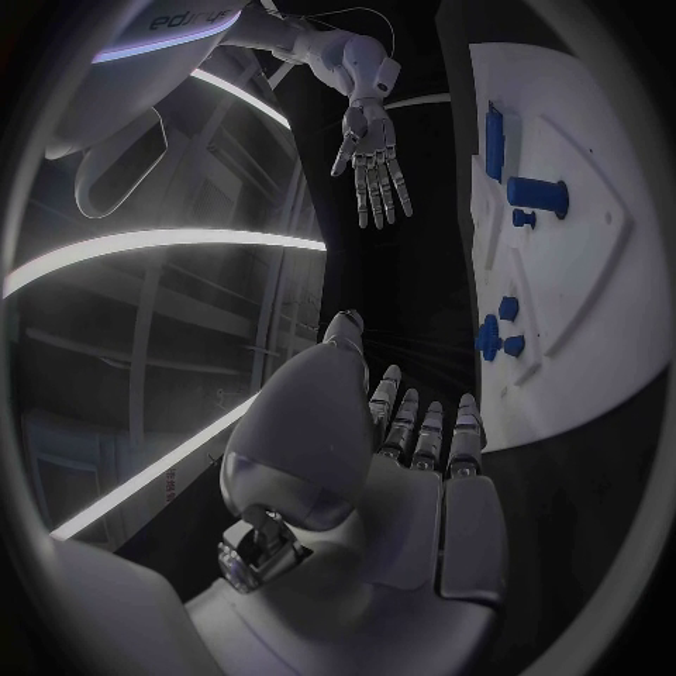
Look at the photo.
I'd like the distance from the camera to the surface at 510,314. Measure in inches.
It's roughly 5.2 in from the lens.
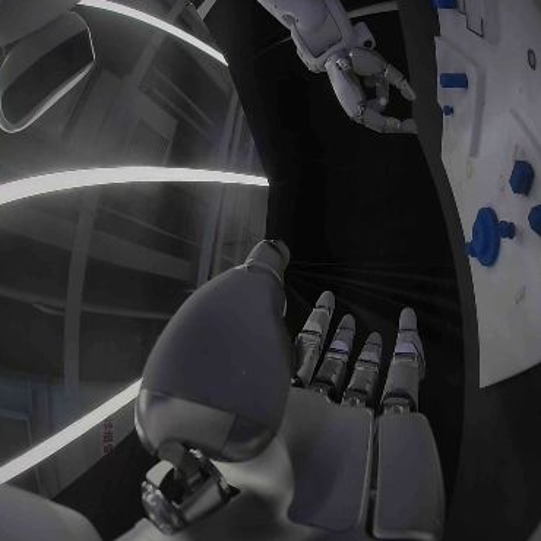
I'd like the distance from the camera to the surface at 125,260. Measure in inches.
It's roughly 75.1 in from the lens.
